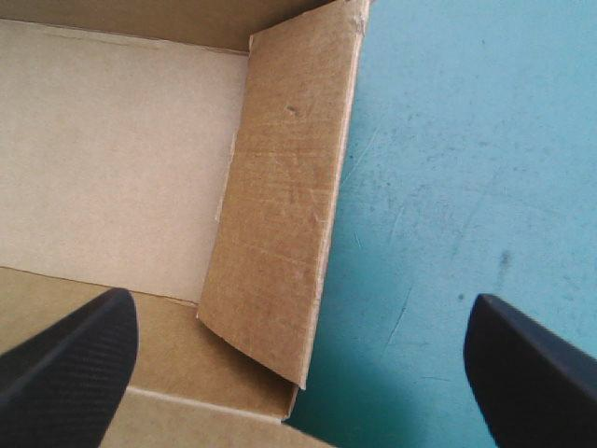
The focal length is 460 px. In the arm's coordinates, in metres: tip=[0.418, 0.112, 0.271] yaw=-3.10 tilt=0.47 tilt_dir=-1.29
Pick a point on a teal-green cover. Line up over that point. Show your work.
Teal-green cover: pixel (466, 139)
Where the gripper would land: (319, 295)
Error right in the image ~ 0.088 m
Error up in the image ~ 0.092 m
Image right, in the arm's axes = (cos(yaw), sin(yaw)) = (cos(-3.10), sin(-3.10)) = (-0.999, -0.042)
Image up, in the arm's axes = (-sin(yaw), cos(yaw)) = (0.042, -0.999)
Move = error right * image right + error up * image up = 0.088 * (-0.999, -0.042) + 0.092 * (0.042, -0.999) = (-0.084, -0.096) m
Target = tip + move = (0.418, 0.112) + (-0.084, -0.096) = (0.334, 0.016) m
Length of the move = sqrt((-0.084)**2 + (-0.096)**2) = 0.128 m
Lined up before moving (within 0.02 m)? 0.128 >= 0.02, so no
